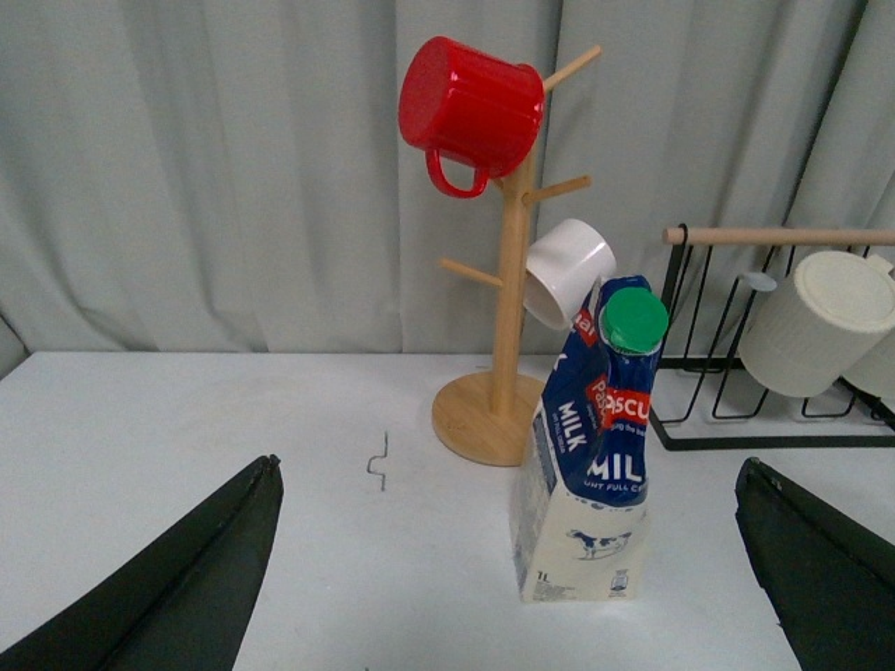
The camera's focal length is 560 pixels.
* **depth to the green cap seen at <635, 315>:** 26.0cm
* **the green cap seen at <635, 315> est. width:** 2.9cm
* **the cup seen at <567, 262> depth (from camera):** 43.6cm
